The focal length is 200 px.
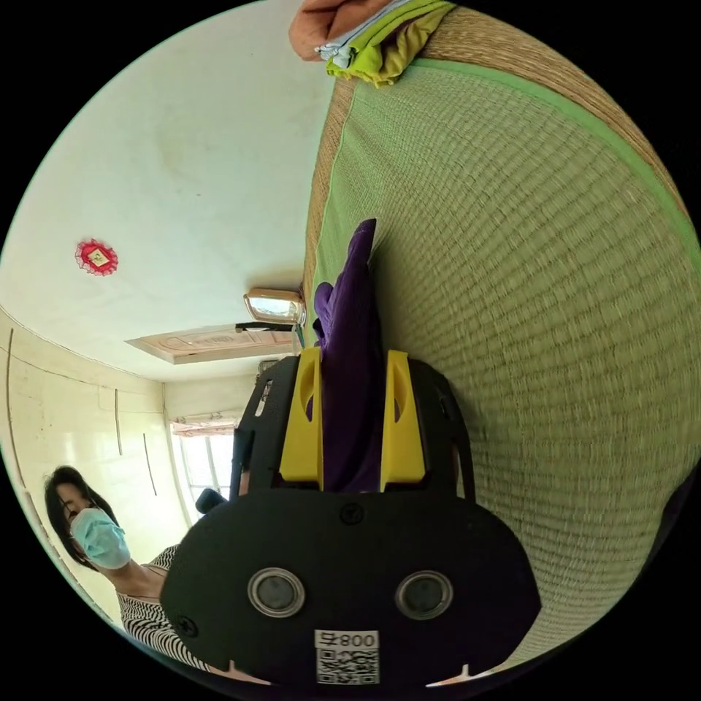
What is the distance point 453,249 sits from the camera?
0.113 metres

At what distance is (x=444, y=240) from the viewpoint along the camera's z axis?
0.120 metres

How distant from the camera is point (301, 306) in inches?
48.21

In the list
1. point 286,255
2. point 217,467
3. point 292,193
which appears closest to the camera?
point 292,193

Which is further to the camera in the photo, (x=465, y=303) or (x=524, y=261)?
(x=465, y=303)

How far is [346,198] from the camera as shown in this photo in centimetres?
29.9

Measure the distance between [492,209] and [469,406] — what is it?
11.6cm

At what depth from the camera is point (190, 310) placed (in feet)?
3.850

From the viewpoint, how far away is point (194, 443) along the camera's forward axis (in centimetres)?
293.8

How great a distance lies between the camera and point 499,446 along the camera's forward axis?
3.59 inches

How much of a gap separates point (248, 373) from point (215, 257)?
2885 mm

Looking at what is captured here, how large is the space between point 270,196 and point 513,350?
0.871 metres

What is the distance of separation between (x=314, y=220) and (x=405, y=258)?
599 mm

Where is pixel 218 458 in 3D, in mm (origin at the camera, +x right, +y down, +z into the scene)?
(-2525, 1917, 3036)

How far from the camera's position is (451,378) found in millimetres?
131

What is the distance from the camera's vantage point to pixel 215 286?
3.343 ft

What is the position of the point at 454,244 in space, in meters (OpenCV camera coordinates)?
(0.065, -0.072, 0.112)

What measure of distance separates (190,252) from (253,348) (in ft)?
6.133

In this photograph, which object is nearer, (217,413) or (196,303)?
(196,303)

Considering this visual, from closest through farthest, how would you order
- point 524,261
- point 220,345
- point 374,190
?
1. point 524,261
2. point 374,190
3. point 220,345

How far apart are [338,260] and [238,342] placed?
218.6cm

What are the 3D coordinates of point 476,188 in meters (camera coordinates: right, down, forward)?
(0.071, -0.097, 0.082)

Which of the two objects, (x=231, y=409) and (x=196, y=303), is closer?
(x=196, y=303)
